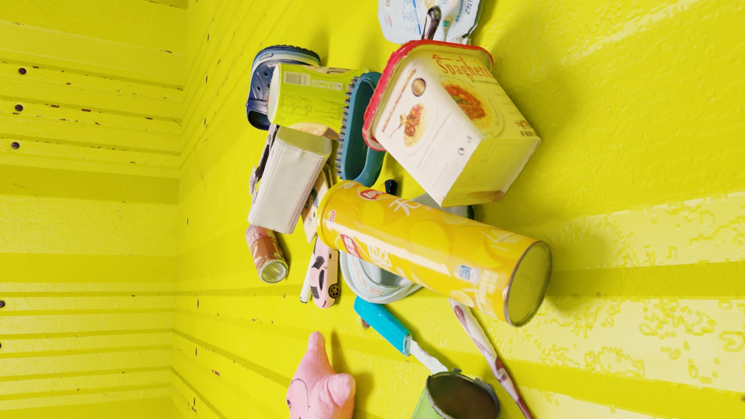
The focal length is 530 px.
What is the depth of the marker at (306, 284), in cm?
87.1
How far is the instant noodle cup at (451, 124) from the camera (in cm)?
47.4
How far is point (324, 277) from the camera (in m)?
0.789
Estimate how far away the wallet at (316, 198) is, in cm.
86.4
